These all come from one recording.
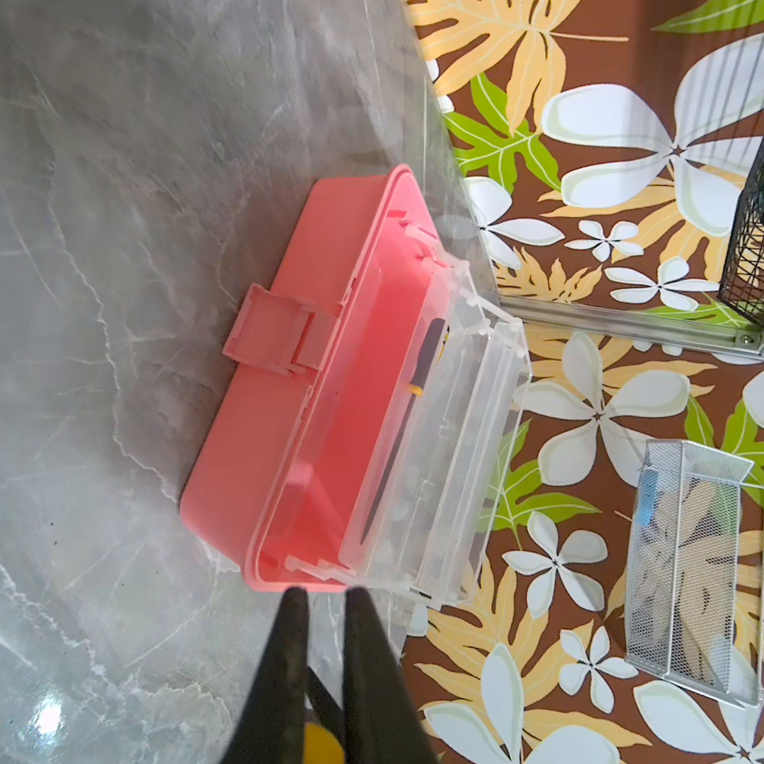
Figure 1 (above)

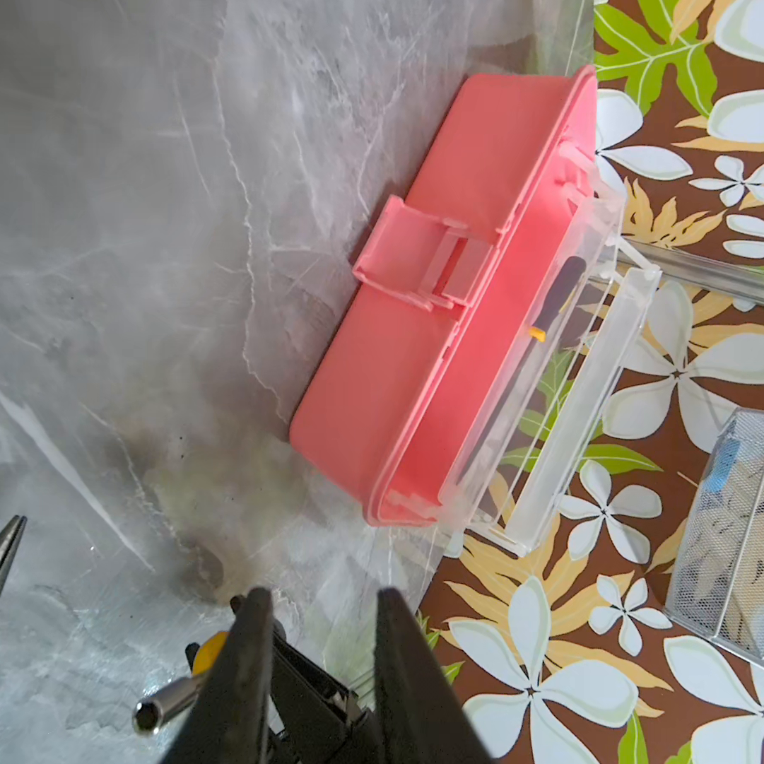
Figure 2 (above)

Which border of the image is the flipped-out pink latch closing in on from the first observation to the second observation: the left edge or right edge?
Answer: right edge
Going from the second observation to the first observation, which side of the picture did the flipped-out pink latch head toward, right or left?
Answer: left
